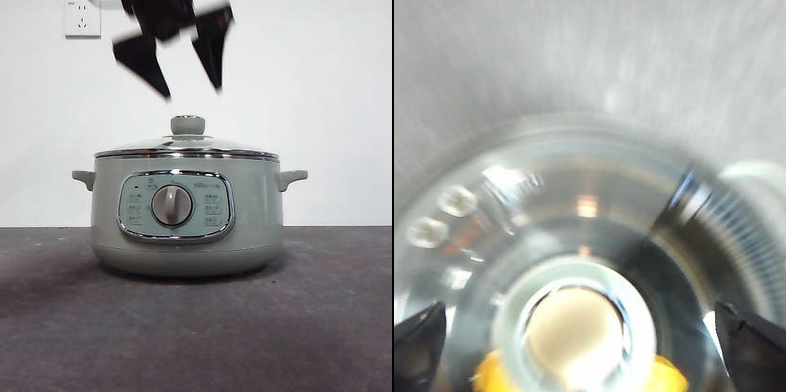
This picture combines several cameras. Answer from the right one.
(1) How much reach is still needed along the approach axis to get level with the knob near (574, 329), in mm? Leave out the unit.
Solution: 29
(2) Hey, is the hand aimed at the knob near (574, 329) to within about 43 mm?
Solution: yep
